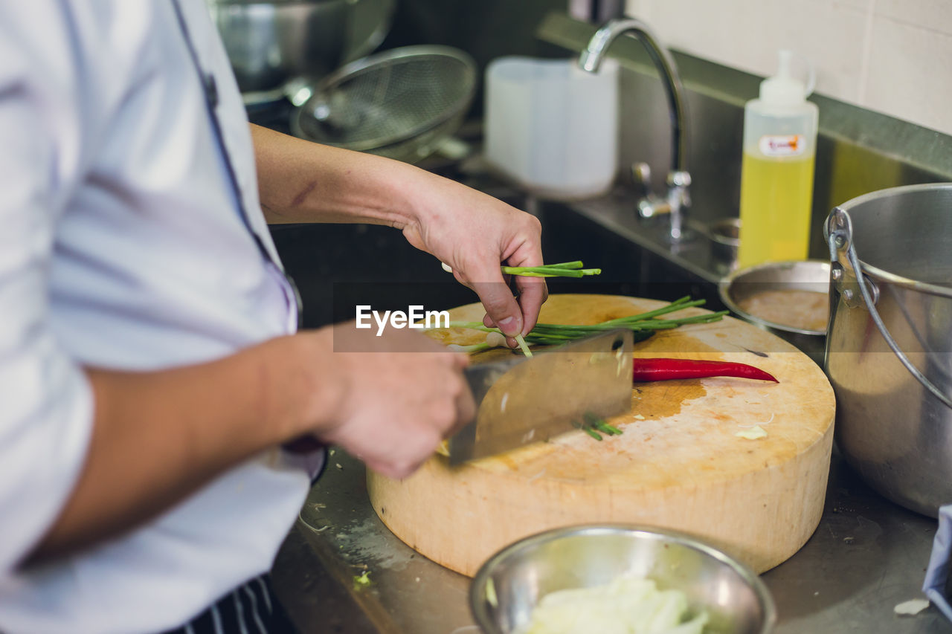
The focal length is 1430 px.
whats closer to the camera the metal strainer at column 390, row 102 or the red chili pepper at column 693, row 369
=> the red chili pepper
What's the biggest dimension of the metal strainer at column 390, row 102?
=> 267 millimetres
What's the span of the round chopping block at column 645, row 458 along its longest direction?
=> 376 millimetres
